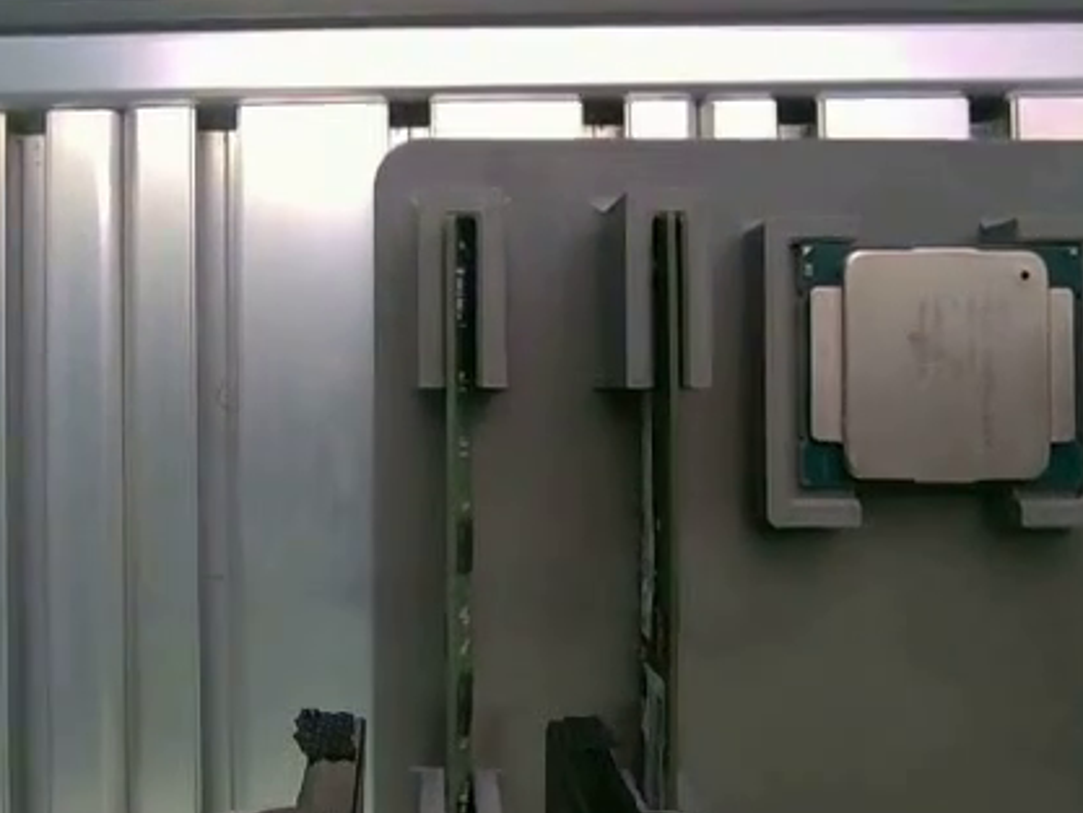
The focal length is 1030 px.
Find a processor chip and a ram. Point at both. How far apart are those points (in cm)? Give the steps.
Processor chip: at (941, 362), depth ≈ 18.7 cm
Ram: at (460, 512), depth ≈ 18.7 cm
Difference in the image plane ≈ 9.2 cm
Depth difference = 18.7 - 18.7 = 0.0 cm
Straight-line distance = √(difference in the image plane² + depth difference²) = √(9.2² + 0.0²) = 9.2 cm
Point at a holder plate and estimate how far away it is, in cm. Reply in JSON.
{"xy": [876, 715], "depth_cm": 19.8}
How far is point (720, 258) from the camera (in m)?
0.200
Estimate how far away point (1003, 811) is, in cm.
19.8
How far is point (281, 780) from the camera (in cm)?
20.4
